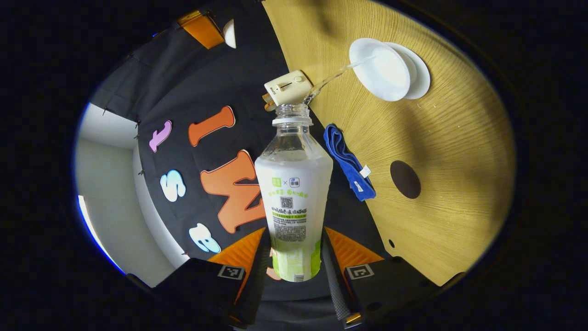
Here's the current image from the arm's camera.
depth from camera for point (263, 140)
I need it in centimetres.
62.6 centimetres.
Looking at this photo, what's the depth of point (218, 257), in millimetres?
78 millimetres.
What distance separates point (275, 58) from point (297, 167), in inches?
26.7 inches.
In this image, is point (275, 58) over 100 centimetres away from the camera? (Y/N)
N.
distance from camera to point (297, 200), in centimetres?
9.5 centimetres.
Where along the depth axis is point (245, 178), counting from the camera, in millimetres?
657 millimetres.
